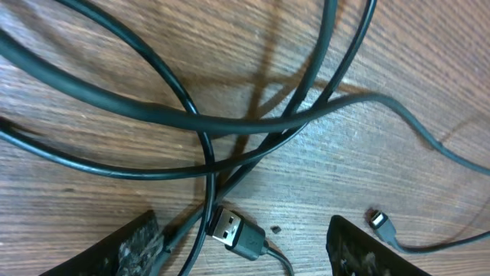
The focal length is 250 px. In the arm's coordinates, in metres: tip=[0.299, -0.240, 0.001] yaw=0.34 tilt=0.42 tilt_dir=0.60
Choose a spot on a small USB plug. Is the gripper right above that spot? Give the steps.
Small USB plug: at (235, 231)
Spot straight below the gripper: (230, 207)
Error right in the picture ≈ 0.001 m
Error up in the picture ≈ -0.011 m
Picture right, in the arm's axes = (cos(yaw), sin(yaw)) = (cos(0.34), sin(0.34)) = (0.943, 0.333)
Picture up, in the arm's axes = (-sin(yaw), cos(yaw)) = (-0.333, 0.943)
Move = error right * picture right + error up * picture up = 0.001 * (0.943, 0.333) + (-0.011) * (-0.333, 0.943) = (0.005, -0.010) m
Target = tip + move = (0.299, -0.240) + (0.005, -0.010) = (0.304, -0.250) m
Distance to move = sqrt(0.005^2 + (-0.010)^2) = 0.011 m
Lined up (within 0.02 m)? 0.011 < 0.02, so yes
